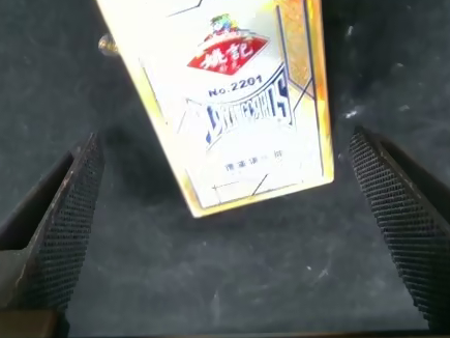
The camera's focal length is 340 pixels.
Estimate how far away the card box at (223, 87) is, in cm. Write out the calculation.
True size ≈ 6.2 cm
Endpoints: (140, 94), (325, 80)
Size in the image = √((325 - 140)² + (94 - 80)²) = 186 px
Distance = focal length · true size / size in the image = 340 · 6.2 / 186 = 11.3 cm
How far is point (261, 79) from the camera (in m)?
0.11
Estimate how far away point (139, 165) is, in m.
0.14
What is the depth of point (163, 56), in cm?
10.2
